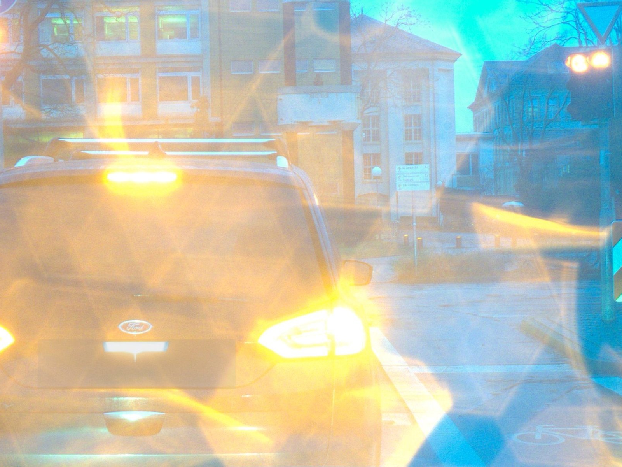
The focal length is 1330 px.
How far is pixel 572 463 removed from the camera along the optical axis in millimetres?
12355

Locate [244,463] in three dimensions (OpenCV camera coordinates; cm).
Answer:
(-24, 81, 472)

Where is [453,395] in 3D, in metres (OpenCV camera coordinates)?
(1.35, 1.54, 12.71)

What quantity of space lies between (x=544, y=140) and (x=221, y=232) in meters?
8.23

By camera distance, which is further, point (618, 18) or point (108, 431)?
point (618, 18)

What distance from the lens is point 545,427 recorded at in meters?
12.5

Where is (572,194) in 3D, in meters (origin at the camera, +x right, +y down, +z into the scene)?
(2.46, -0.36, 12.57)

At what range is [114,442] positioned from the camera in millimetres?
4647

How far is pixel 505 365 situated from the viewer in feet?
41.5

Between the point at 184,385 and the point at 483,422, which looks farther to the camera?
the point at 483,422

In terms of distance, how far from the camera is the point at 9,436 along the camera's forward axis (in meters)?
4.64

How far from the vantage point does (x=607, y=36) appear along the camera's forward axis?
1543 centimetres

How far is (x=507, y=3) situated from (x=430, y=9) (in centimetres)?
92

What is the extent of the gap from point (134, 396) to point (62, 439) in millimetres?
289

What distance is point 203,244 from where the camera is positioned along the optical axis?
15.7 feet

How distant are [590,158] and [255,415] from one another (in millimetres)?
8387

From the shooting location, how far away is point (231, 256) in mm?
4742

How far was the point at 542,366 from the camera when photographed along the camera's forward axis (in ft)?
41.3

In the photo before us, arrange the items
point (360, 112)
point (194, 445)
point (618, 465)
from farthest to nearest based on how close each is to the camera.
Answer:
1. point (360, 112)
2. point (618, 465)
3. point (194, 445)

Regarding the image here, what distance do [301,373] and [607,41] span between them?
11.5 metres

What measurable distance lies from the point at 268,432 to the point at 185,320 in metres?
0.49

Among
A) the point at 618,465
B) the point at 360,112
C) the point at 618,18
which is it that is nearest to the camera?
the point at 618,465

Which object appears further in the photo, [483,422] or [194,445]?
[483,422]
